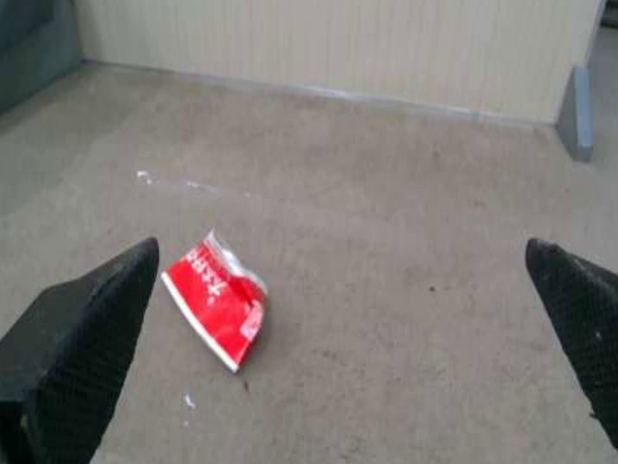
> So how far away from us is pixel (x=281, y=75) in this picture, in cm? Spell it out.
one hundred fourteen centimetres
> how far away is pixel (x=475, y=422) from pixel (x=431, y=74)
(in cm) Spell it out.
seventy-six centimetres
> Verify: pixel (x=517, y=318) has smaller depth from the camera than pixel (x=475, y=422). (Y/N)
N
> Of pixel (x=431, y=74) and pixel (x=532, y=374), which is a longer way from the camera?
pixel (x=431, y=74)
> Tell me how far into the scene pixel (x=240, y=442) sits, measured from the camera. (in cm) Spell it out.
forty-two centimetres
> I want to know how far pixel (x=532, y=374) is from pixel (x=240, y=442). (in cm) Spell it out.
thirty-five centimetres
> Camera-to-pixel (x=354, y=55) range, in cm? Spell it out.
one hundred seven centimetres
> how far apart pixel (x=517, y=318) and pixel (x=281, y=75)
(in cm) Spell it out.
seventy-nine centimetres
